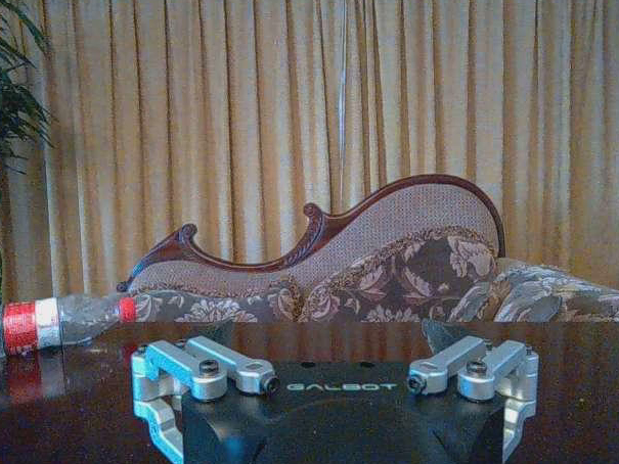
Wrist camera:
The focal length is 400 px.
Between the bottle at <46, 322> and pixel <607, 11>, the one more in the foreground is the bottle at <46, 322>.
Between pixel <505, 271> and pixel <575, 180>, the one more in the foreground is pixel <505, 271>.
Between pixel <556, 214> and pixel <117, 411>, the one more in the foreground is pixel <117, 411>.
